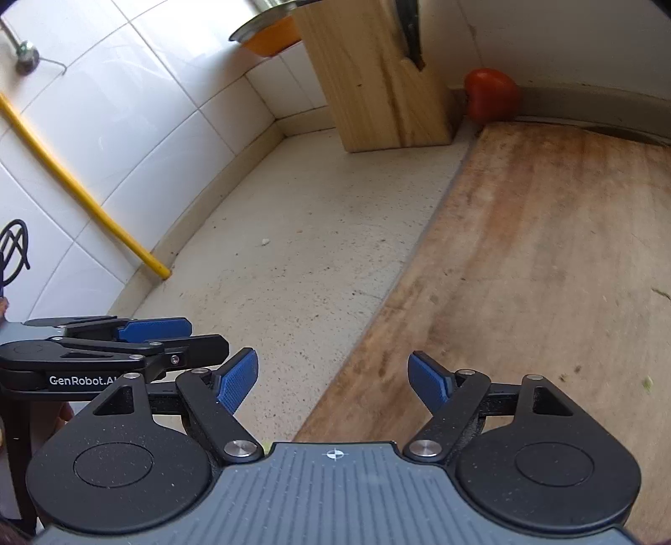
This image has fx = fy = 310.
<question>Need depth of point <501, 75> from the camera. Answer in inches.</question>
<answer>9.5</answer>
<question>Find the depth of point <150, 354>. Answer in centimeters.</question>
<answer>13.5</answer>
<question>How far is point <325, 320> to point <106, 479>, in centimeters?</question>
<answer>22.1</answer>
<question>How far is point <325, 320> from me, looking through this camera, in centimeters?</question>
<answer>25.6</answer>
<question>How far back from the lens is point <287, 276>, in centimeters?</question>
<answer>31.6</answer>
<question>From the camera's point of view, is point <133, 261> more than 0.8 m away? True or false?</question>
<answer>false</answer>
